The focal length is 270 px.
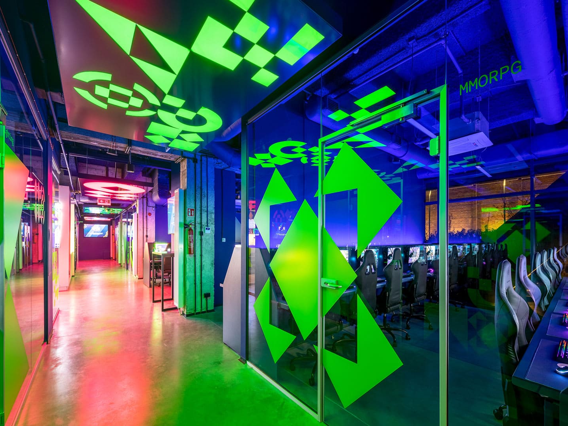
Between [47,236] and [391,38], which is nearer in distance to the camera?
[391,38]

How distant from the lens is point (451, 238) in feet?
5.70

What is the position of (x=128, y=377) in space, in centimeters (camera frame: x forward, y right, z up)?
(305, -174, -185)

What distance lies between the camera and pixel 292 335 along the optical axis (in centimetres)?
280

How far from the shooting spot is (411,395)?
103 inches

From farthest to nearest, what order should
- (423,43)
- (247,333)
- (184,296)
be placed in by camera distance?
(184,296) → (247,333) → (423,43)

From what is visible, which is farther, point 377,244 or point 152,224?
point 152,224

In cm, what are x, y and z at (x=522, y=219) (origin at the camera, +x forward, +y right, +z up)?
(365, 335, -9)

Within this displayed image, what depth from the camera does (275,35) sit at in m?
1.95

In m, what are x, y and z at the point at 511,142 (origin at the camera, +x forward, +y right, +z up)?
(3.63, 3.17, 0.99)

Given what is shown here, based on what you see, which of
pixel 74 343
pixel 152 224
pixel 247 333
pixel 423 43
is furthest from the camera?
pixel 152 224

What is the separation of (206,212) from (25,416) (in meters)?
3.88

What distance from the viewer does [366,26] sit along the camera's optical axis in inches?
88.3

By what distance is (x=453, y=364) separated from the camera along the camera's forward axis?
3.26 metres

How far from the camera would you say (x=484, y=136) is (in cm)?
294

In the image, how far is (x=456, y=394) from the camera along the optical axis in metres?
2.64

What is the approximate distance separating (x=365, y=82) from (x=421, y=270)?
3.13 meters

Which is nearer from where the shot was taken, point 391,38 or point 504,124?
point 391,38

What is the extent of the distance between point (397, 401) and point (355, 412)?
0.47 metres

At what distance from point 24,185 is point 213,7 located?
2.46 m

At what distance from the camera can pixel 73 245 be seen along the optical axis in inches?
419

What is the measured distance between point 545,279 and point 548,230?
1.97 ft

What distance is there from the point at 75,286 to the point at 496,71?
1101 cm
